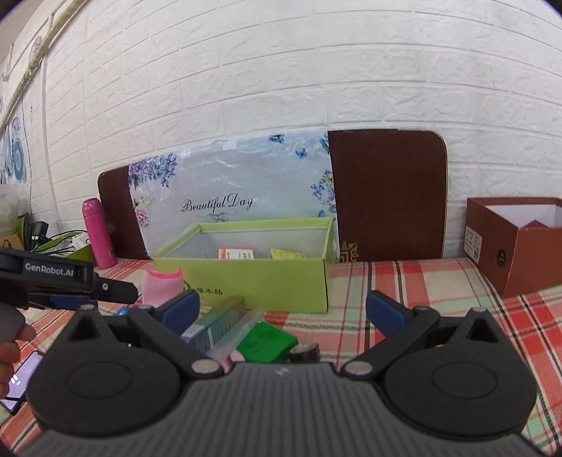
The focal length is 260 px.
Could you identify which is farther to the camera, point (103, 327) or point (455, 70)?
point (455, 70)

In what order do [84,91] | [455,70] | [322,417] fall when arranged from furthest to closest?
[84,91] → [455,70] → [322,417]

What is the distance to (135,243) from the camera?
63.8 cm

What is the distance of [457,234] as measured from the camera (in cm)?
44.3

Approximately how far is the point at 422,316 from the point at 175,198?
1.836ft

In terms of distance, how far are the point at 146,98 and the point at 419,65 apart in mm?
604

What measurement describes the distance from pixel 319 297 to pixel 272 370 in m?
0.298

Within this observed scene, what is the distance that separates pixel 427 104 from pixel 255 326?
0.469m

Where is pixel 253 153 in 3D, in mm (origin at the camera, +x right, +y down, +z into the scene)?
(-53, -140, 477)

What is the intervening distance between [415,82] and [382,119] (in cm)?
10.1

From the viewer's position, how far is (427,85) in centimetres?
37.3

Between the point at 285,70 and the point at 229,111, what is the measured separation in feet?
0.454

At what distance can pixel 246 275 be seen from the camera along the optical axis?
357mm

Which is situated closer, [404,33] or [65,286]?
[65,286]

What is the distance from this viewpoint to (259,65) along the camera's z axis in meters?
0.440

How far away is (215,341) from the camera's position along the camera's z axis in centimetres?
26.7

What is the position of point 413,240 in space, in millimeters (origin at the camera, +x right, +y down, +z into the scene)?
(248, 25, 448)

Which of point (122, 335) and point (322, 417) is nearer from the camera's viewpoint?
point (322, 417)

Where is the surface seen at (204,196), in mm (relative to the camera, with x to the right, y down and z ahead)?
(-162, -65, 531)

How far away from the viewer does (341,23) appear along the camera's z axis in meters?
0.373

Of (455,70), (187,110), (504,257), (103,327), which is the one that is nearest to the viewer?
(103,327)

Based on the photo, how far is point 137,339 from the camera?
0.075 meters

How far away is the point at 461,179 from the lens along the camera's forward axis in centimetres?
41.0
